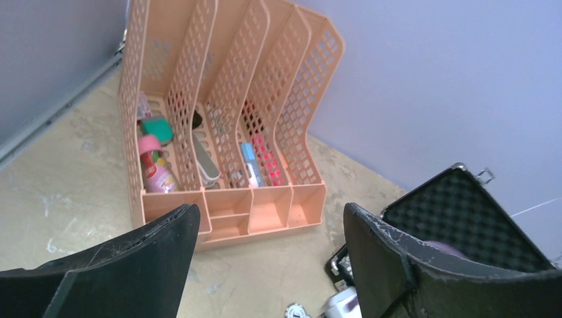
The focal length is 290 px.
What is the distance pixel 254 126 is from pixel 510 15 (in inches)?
20.46

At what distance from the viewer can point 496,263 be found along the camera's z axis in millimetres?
562

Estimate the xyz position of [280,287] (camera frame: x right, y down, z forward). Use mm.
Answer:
(-8, 214, 485)

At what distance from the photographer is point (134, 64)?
0.393m

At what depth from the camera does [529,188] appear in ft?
2.621

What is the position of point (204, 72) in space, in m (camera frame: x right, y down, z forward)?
(-0.154, -0.171, 0.543)

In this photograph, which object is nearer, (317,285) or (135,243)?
(135,243)

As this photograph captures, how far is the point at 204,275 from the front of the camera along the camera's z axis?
433mm

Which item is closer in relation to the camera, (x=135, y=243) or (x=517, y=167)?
(x=135, y=243)

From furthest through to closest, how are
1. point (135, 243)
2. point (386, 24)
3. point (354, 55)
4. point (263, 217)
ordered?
point (354, 55) > point (386, 24) > point (263, 217) > point (135, 243)

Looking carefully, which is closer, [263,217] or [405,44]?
[263,217]

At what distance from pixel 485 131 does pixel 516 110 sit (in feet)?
0.243

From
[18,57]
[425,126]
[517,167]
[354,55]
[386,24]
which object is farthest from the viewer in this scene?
[517,167]

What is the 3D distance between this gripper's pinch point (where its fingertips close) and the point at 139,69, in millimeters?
317

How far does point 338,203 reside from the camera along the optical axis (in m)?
0.674

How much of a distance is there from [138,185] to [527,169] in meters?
0.923

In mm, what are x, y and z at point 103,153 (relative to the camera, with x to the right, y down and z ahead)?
(-293, -14, 456)

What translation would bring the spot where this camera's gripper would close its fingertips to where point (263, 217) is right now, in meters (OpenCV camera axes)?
(-0.031, 0.076, 0.365)

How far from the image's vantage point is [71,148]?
0.435 metres

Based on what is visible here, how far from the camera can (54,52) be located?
42.7 centimetres

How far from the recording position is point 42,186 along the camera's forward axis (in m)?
0.388

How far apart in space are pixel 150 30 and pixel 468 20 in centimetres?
55.8

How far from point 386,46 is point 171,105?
43.8cm

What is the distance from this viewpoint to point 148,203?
0.382 m

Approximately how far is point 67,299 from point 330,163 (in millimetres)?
704

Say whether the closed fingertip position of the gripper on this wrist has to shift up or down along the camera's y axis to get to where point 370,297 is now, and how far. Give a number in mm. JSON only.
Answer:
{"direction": "down", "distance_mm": 25}

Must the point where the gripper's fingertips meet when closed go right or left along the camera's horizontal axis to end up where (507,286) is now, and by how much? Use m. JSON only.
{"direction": "right", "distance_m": 0.042}
